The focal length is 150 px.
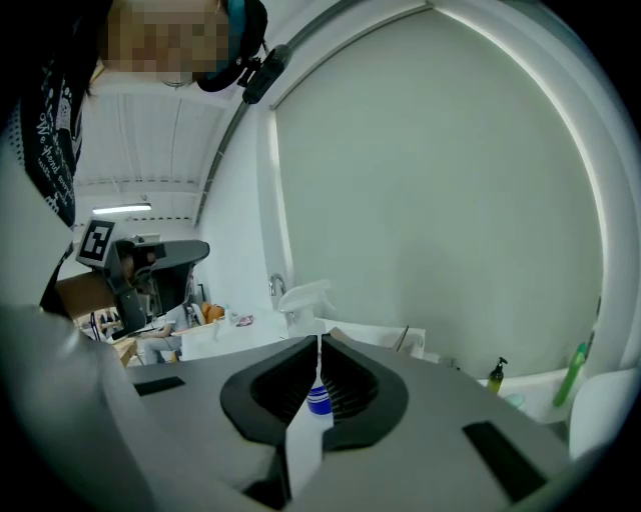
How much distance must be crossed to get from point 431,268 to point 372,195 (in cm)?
37.9

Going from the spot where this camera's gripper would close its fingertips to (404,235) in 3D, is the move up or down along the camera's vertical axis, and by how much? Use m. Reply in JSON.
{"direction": "up", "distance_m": 0.137}

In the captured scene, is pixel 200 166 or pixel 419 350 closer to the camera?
pixel 419 350

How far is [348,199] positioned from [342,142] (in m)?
0.317

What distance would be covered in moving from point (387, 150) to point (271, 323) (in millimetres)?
1004

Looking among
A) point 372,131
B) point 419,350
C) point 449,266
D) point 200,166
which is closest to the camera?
point 419,350

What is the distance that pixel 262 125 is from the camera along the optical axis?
942 millimetres

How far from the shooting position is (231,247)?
51.35 inches

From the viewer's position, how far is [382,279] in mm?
615

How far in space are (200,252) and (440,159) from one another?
737 mm

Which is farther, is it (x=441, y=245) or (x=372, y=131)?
(x=372, y=131)

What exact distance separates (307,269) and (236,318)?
0.575m

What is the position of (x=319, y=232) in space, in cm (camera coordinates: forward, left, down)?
(81.7, 0.5, -13.4)

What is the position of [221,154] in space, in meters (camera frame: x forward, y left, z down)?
(1.570, 1.317, -1.366)

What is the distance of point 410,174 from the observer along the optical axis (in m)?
0.493

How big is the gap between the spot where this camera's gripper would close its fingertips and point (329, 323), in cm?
55.7

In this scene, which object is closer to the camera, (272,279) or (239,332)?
(272,279)

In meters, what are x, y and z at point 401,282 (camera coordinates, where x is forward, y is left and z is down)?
(0.563, -0.322, 0.103)

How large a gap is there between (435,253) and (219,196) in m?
2.138

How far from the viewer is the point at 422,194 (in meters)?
0.477

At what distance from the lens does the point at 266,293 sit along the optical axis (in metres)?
0.901

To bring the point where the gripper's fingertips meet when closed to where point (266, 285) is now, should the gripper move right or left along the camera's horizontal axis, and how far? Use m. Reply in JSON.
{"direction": "left", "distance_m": 0.325}

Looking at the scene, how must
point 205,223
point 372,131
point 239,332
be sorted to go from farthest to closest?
point 205,223, point 239,332, point 372,131

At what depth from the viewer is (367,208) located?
0.629m

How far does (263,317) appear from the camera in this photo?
854 mm

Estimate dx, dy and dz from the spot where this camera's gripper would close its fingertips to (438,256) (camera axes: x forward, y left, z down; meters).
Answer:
(0.359, -0.428, -0.055)

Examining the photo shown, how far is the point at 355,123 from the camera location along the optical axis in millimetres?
602
